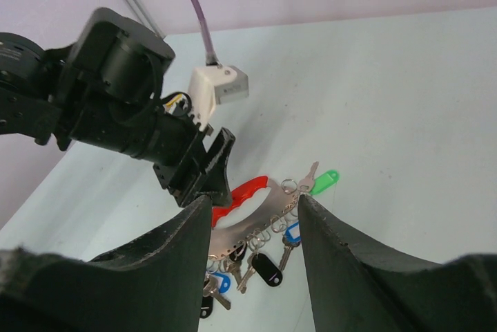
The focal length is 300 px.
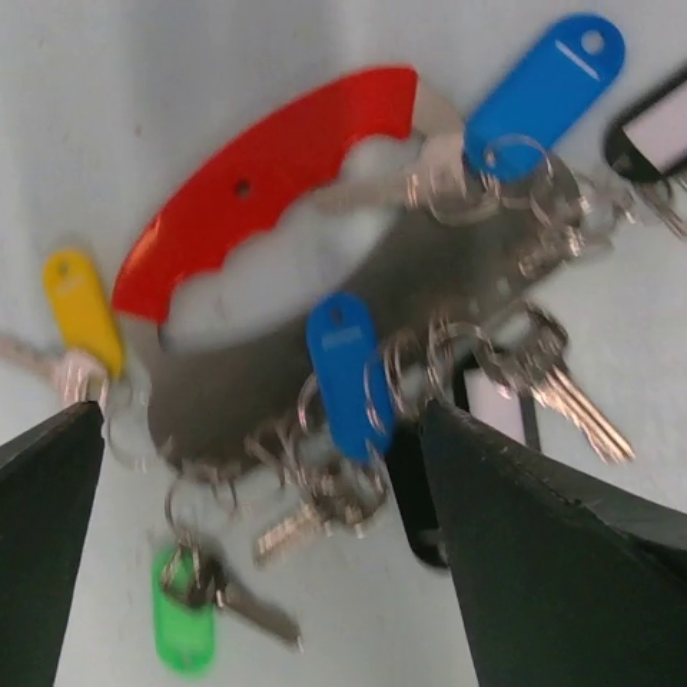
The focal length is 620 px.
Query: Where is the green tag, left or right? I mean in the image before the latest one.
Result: Right.
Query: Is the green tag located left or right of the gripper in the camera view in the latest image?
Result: Left.
